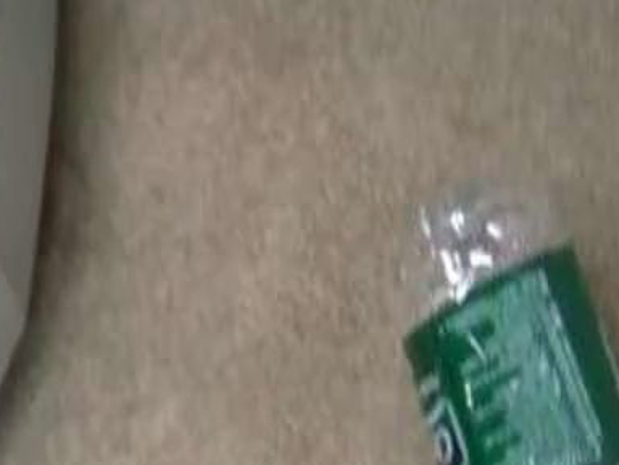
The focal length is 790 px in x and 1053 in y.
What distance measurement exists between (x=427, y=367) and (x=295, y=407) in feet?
0.283

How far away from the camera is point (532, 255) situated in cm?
25.3

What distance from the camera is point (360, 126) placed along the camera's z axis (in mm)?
339

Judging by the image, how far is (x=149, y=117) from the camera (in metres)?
0.379

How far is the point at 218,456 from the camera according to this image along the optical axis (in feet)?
1.118

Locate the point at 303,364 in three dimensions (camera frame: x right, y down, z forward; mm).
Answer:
(-3, 42, 333)

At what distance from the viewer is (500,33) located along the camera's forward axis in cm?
32.1

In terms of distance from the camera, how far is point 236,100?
0.363 metres

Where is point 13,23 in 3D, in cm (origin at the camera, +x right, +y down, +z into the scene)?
(-12.9, -6.8, 33.9)

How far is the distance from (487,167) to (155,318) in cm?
15.5

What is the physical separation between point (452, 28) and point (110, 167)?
0.551 ft

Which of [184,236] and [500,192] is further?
[184,236]

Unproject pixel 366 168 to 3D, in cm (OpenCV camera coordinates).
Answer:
(2.3, -1.9, 33.4)

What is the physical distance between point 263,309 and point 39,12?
14.6 centimetres

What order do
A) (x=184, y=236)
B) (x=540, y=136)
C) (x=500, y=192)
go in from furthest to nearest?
(x=184, y=236), (x=540, y=136), (x=500, y=192)

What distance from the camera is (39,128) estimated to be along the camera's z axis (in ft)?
1.180

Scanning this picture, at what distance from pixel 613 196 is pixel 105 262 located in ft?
0.733

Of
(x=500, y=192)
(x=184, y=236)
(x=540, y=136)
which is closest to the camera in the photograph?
(x=500, y=192)

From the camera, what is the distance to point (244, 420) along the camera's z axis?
33.9 centimetres

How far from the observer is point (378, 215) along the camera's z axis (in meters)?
0.329

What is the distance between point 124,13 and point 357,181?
0.142 metres
